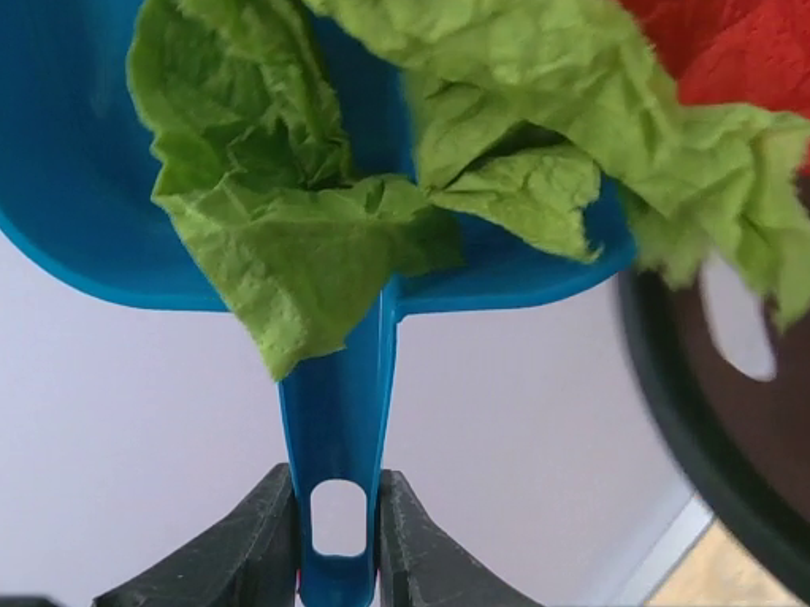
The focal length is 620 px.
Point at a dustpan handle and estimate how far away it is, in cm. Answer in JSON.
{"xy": [335, 397], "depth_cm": 11.9}
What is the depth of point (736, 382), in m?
0.14
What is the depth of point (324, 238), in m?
0.09
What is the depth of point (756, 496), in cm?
11.2
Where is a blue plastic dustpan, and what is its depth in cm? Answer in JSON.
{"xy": [49, 135], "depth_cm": 10.9}
